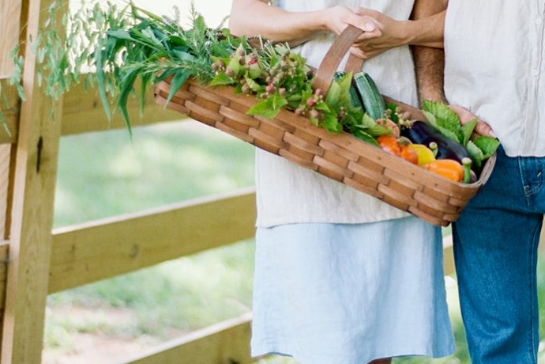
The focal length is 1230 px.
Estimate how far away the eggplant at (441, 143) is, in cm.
280.9
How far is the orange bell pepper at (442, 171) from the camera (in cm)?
264.1
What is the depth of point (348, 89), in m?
2.86
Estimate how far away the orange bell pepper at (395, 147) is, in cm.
268.4
